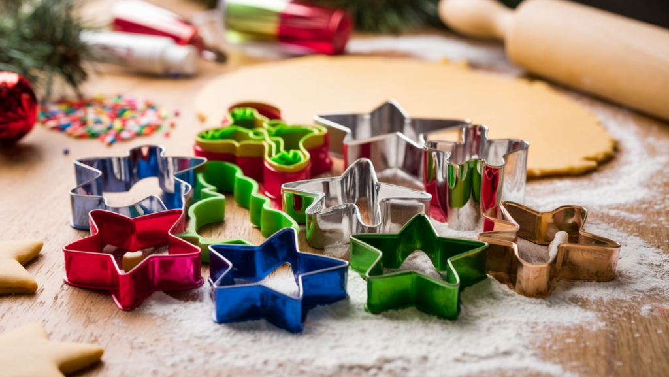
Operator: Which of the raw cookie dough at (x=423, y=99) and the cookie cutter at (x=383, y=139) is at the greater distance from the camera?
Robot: The raw cookie dough
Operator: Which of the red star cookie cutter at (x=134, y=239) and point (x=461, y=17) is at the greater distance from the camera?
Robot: Point (x=461, y=17)
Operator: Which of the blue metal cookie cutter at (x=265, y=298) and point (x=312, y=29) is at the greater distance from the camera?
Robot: Point (x=312, y=29)
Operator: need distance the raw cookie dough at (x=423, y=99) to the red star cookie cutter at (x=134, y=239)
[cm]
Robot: Approx. 27.4 cm
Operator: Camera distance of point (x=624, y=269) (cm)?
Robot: Approx. 41.7 cm
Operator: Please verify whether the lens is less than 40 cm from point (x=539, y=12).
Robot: Nope
